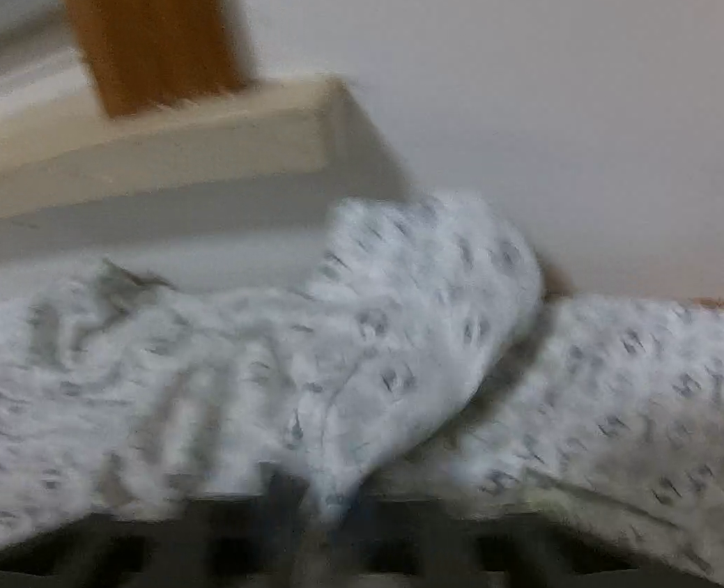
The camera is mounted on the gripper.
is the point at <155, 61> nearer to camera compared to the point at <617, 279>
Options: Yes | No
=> Yes
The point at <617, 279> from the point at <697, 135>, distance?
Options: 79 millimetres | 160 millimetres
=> 79 millimetres
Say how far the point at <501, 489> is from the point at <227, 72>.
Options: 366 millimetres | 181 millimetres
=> 181 millimetres
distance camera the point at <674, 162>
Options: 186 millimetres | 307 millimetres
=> 186 millimetres
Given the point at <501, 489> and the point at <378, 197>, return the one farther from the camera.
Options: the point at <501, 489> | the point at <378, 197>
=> the point at <378, 197>
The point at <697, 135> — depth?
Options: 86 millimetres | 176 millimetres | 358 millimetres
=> 176 millimetres
